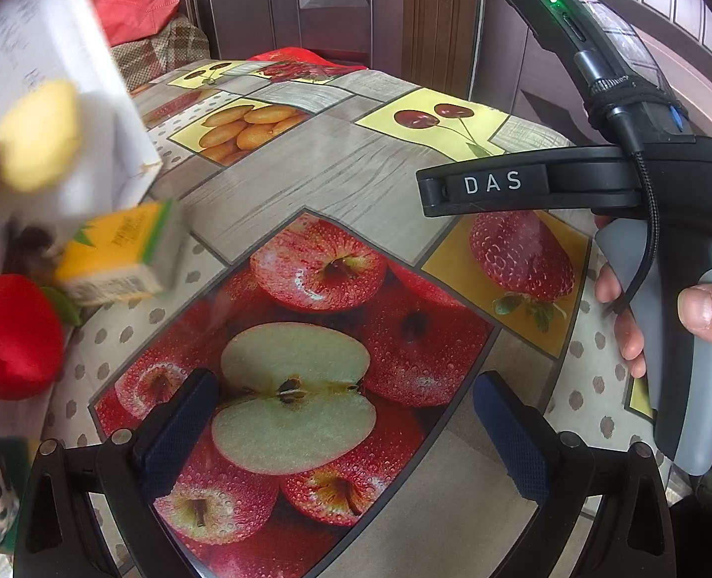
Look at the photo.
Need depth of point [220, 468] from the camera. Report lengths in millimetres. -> 91 millimetres or so.
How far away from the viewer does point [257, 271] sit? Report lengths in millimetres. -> Somewhere near 143 millimetres.
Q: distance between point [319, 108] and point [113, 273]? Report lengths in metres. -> Just about 0.223 metres.
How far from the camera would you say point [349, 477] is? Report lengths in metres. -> Roughly 0.094 metres.
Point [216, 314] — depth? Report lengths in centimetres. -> Estimated at 12.9 centimetres.
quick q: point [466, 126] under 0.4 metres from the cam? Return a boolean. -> True
